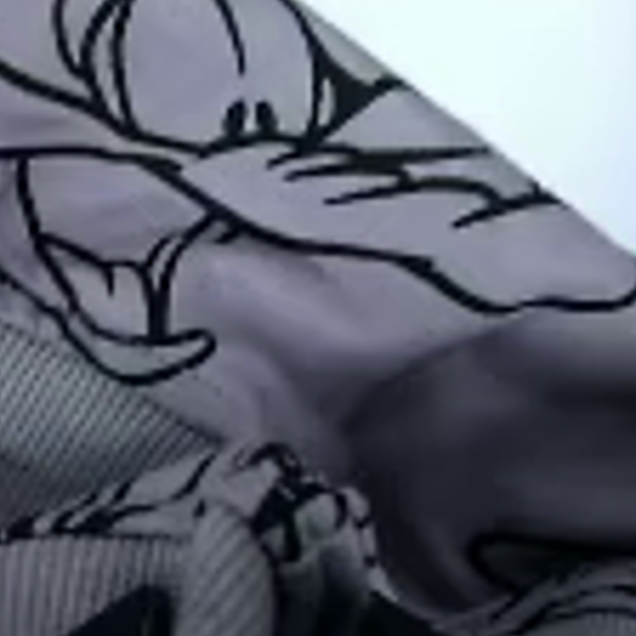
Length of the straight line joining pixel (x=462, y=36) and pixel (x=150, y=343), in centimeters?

6.6 centimeters

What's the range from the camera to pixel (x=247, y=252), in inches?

8.0 inches

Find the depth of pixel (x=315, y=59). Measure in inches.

7.7 inches

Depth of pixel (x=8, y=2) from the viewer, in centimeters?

18.6 centimeters

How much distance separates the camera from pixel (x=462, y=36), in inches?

8.0 inches

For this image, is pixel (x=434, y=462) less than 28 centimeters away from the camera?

Yes

